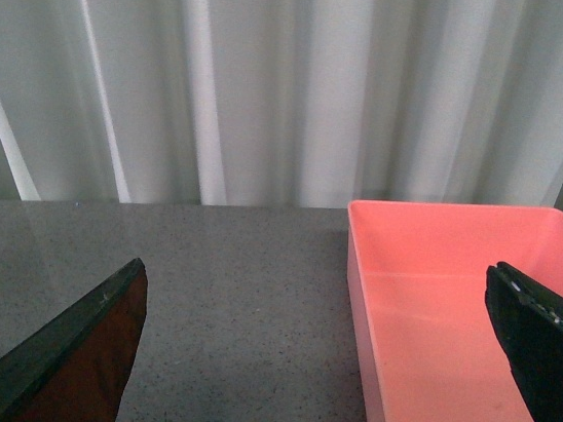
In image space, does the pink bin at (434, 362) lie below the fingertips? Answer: yes
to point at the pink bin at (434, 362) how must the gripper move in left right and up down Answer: 15.2 cm to the right / 29.6 cm down
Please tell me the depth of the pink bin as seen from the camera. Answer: 41.1 cm
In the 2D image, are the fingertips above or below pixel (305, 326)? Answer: above
